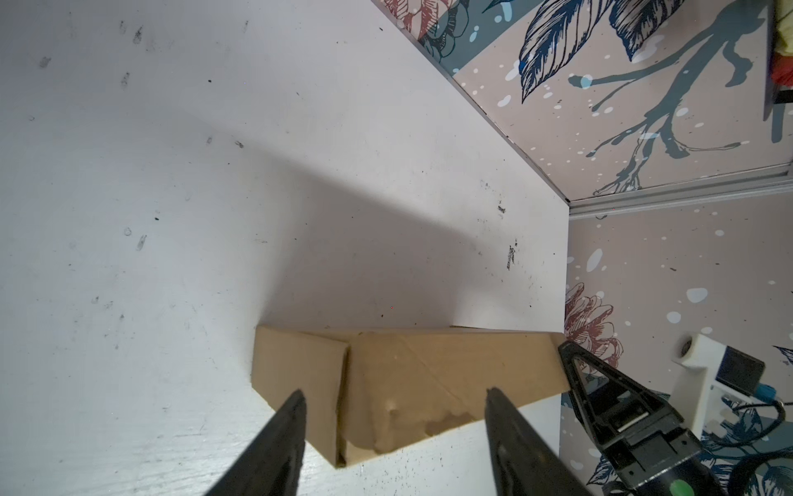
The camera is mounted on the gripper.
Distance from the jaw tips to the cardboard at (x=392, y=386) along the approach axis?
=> 1.3 in
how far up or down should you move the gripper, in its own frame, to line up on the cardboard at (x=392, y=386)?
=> down: 1.5 in
